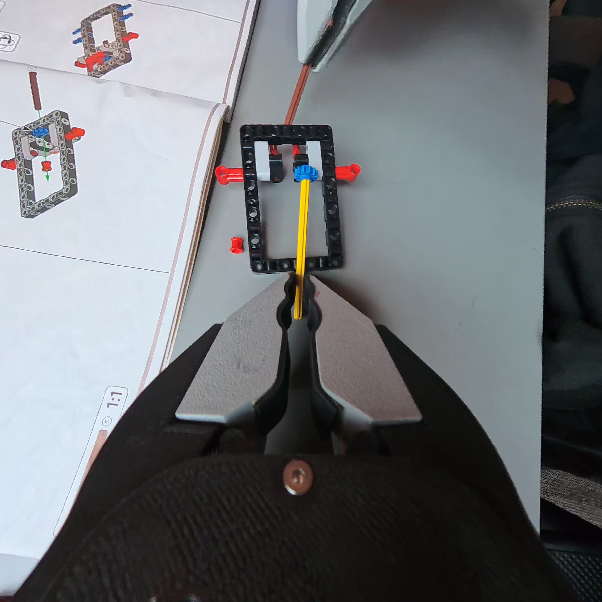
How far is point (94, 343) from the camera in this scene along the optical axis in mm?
136

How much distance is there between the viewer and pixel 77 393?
0.130 m

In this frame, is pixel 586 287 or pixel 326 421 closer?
pixel 326 421

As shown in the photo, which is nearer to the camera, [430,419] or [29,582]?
[29,582]

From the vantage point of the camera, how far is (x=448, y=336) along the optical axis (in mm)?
159

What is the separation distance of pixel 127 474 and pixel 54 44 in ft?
0.938

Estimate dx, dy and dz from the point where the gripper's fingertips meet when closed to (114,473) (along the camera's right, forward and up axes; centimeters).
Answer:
(-3.9, -9.8, -5.2)

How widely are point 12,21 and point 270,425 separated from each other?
0.324 meters

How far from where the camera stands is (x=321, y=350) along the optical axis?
0.278ft

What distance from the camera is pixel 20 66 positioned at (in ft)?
0.530

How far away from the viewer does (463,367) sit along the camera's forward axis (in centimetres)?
15.4

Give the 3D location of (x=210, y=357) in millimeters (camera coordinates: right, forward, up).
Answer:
(-29, 81, -18)

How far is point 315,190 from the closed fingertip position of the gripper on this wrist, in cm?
6.6

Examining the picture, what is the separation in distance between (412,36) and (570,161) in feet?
0.557

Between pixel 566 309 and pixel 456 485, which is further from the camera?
pixel 566 309

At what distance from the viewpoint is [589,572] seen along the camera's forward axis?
16.0cm

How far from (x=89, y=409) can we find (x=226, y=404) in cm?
11.1

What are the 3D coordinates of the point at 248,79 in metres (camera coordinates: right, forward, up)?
(-0.041, 0.195, 0.171)

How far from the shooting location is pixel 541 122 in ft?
0.698

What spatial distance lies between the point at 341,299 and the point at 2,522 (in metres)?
0.182

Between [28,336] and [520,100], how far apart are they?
392mm

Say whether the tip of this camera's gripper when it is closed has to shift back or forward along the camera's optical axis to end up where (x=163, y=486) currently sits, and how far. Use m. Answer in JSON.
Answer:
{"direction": "back", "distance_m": 0.104}

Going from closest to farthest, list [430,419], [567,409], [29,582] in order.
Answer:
[29,582]
[430,419]
[567,409]

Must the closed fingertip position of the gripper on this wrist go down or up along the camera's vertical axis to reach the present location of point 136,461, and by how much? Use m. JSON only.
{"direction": "down", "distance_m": 0.050}

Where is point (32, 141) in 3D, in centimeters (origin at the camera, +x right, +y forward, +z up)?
(-16.4, 15.5, 9.8)

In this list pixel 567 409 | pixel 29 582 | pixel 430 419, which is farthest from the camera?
pixel 567 409

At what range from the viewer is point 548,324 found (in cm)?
16.8
